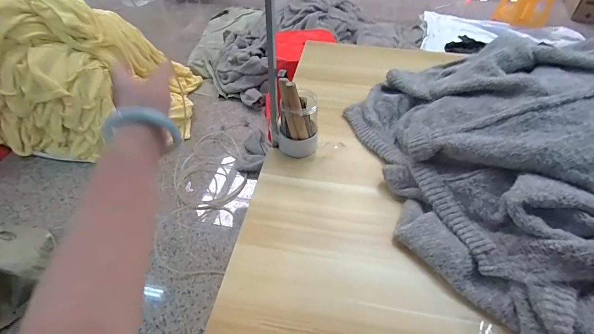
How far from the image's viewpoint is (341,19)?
1811 mm

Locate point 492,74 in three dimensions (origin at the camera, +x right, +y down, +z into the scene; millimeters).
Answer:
(341, -161, 546)

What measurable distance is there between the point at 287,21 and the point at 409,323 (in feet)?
6.088

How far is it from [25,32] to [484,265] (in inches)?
78.31

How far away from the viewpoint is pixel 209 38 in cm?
254.1

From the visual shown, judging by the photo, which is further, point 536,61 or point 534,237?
point 536,61

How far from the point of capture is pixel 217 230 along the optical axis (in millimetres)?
1349

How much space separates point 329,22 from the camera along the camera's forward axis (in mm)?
1769

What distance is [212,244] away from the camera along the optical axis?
1.303 m

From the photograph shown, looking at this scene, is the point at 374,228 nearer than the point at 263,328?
No

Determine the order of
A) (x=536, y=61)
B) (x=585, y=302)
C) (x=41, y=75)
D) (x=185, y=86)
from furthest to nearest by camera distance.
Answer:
1. (x=185, y=86)
2. (x=41, y=75)
3. (x=536, y=61)
4. (x=585, y=302)

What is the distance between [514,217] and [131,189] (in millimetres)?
464

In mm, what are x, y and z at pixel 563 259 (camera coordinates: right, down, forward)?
(330, 114, 388)

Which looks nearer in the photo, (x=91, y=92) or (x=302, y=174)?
(x=302, y=174)

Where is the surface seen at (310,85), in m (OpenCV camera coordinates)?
(0.035, -0.210, 0.804)

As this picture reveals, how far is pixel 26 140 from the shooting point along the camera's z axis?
5.177 feet

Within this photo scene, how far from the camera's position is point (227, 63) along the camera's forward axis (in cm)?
205.3

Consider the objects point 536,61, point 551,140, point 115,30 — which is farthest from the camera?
point 115,30

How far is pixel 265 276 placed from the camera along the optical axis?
475 millimetres

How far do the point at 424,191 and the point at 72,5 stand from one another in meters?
1.805

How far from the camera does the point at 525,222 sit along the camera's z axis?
41.6 centimetres

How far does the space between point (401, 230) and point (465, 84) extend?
28.4 cm

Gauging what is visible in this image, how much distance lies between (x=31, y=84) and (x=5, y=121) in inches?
11.26
